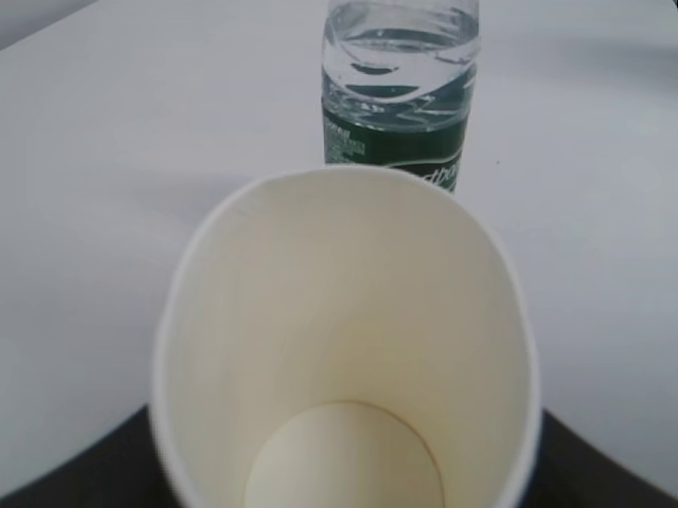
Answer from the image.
### Has the surface at (66, 375) got more than 50 centimetres of space between it and the camera? Reply YES or NO.
NO

### What distance is there between the surface at (51, 52) and the surface at (360, 142)?
That's roughly 38.8 centimetres.

### How far off is the surface at (51, 52) from whoever took this picture?
Roughly 46.6 centimetres.

### What's the range from the camera to the surface at (28, 165)?
Maybe 32.6 centimetres.

